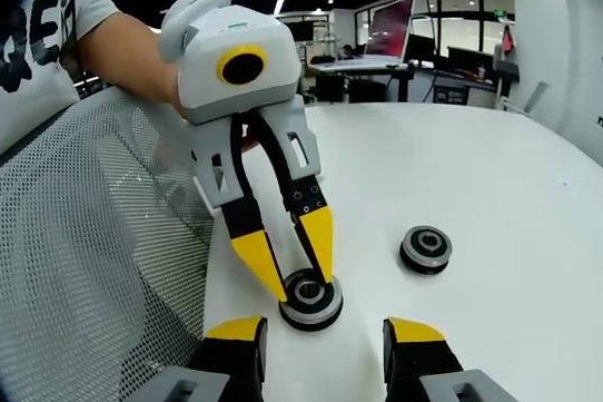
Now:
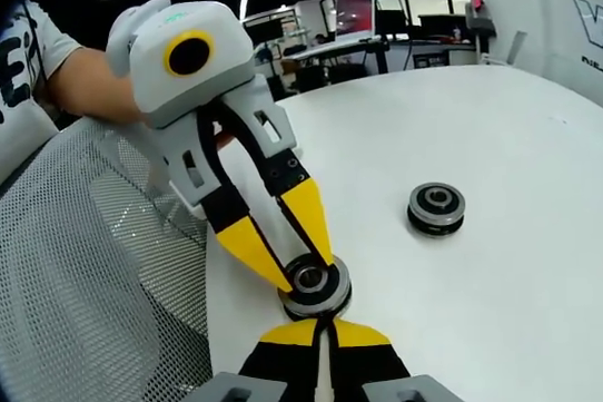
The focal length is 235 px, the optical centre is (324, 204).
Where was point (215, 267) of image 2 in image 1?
[217, 264]
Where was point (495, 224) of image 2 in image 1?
[475, 273]
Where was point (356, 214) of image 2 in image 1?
[355, 240]
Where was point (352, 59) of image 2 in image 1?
[374, 78]
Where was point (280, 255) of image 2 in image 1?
[283, 267]
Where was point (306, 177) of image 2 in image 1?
[324, 204]
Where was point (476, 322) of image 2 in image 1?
hidden
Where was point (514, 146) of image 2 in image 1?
[510, 201]
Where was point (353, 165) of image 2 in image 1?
[359, 192]
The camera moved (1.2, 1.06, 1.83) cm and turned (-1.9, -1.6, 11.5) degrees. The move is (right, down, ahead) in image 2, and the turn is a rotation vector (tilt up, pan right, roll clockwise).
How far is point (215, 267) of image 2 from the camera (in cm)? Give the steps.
Same point in image 1: (217, 264)
Lens distortion: too large to triangulate
Estimated depth ≈ 17.2 cm
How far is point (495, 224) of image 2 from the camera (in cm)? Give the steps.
Same point in image 1: (475, 273)
Lens distortion: too large to triangulate
Estimated depth ≈ 14.5 cm
